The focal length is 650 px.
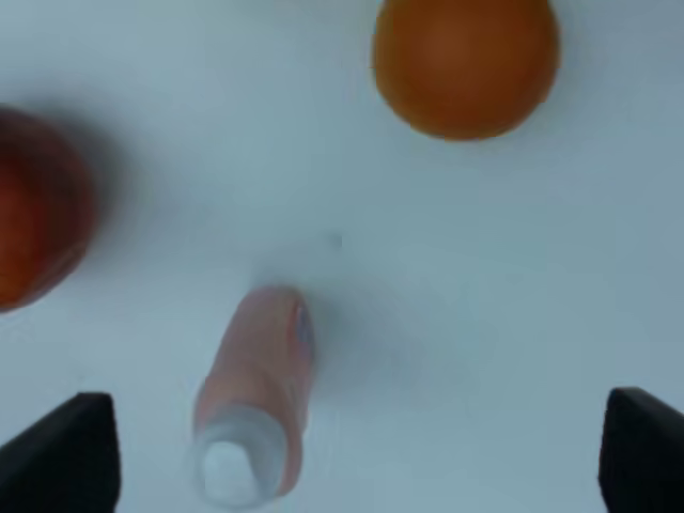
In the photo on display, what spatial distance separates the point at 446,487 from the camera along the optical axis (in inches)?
12.68

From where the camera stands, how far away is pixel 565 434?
12.49 inches

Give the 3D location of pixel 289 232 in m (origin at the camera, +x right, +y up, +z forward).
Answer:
(-0.025, 0.011, 0.292)

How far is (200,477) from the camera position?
188mm

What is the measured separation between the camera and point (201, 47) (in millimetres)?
275

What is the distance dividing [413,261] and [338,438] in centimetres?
9.4

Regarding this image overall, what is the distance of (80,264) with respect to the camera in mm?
292

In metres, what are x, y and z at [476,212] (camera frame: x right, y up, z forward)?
(0.059, 0.020, 0.292)

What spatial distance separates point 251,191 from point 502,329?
0.433 feet

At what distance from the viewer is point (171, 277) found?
0.966 ft

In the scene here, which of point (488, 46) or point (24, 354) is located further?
point (24, 354)

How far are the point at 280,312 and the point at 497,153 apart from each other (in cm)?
11.8

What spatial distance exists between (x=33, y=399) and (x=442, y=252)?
0.201 meters

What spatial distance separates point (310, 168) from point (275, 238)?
35 mm

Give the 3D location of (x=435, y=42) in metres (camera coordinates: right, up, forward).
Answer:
(0.031, 0.073, 0.221)

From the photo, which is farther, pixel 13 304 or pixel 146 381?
pixel 146 381

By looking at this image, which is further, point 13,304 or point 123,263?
point 123,263

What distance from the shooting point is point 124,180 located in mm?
285

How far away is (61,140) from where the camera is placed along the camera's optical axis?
267mm

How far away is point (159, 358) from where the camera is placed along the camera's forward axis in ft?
0.993

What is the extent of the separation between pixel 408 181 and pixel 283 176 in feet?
0.181
